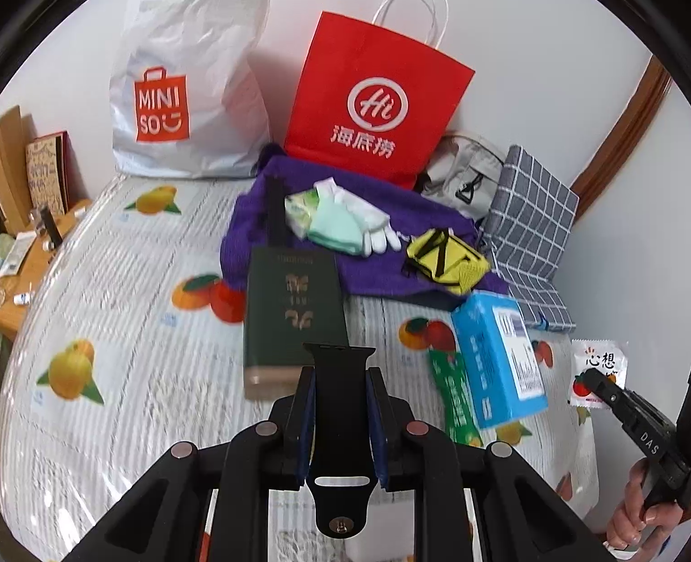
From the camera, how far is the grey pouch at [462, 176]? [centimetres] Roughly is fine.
The grey pouch at [462, 176] appears at a camera distance of 44 centimetres.
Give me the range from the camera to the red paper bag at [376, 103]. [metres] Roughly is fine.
The distance between the lens and the red paper bag at [376, 103] is 0.34 metres.
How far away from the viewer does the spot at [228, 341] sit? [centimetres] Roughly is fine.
The estimated depth of the spot at [228, 341] from the camera is 23 centimetres.
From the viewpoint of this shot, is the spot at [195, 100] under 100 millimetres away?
no
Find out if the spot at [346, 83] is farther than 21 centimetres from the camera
yes
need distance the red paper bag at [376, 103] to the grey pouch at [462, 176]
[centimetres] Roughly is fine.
Measured in 3D, the distance from the red paper bag at [376, 103] to the grey pouch at [462, 176] is 21 centimetres.
